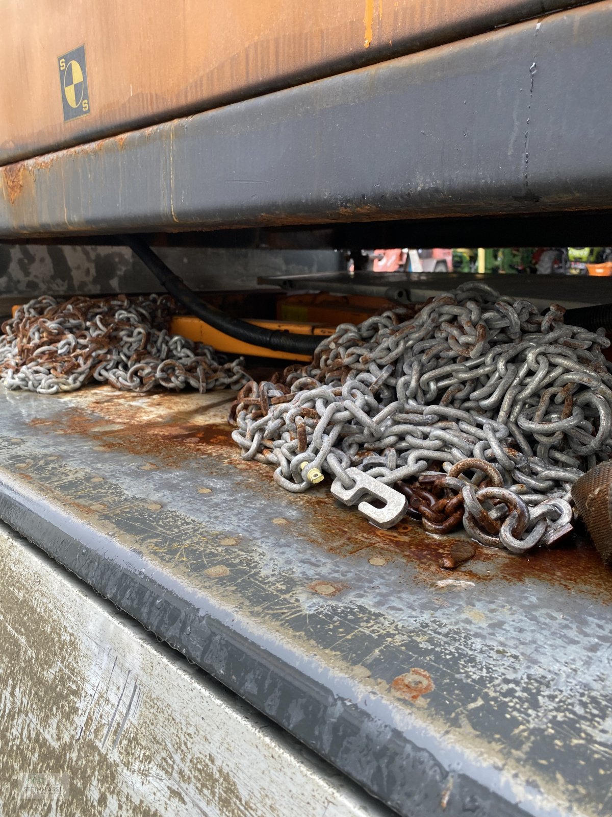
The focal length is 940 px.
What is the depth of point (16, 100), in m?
1.622
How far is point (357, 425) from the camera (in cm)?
129.8
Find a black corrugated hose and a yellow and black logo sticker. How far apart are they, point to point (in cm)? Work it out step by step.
Black corrugated hose: pixel (213, 314), depth: about 189.7 cm
Yellow and black logo sticker: pixel (74, 84), depth: about 149.9 cm
Offset across the image: about 37.3 cm
Depth offset = 189.7 - 149.9 = 39.8 cm
Distance = sqrt(offset across the image^2 + depth offset^2) = sqrt(37.3^2 + 39.8^2) = 54.5 cm
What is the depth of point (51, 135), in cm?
157.1
